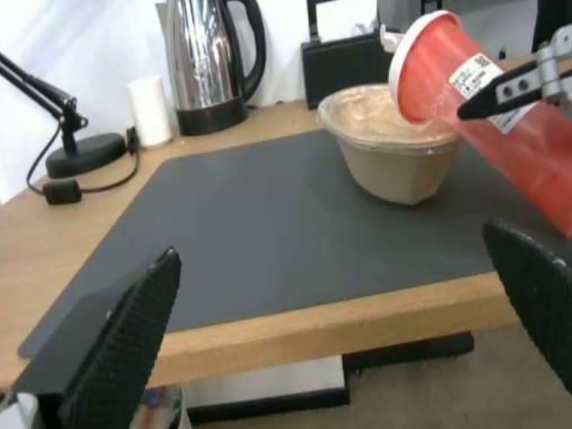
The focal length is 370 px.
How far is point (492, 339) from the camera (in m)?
1.392
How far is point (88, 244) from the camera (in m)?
0.408
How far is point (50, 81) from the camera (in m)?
0.836
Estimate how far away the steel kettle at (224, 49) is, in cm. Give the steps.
Real span ≈ 19.9 cm
Endpoints: (167, 55), (265, 45)
Span in pixels = √((265 − 167)² + (55 − 45)²) = 99 px
Depth = focal length × real span ÷ span in pixels = 370 × 19.9 ÷ 99 = 74.4 cm
